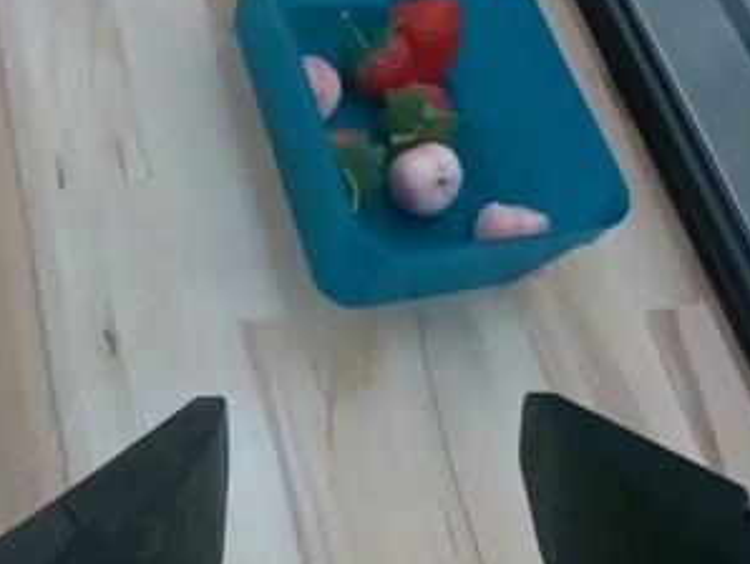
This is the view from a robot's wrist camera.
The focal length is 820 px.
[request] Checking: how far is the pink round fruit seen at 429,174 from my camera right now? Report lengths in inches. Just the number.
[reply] 14.2
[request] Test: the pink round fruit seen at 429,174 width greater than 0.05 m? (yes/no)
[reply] No.
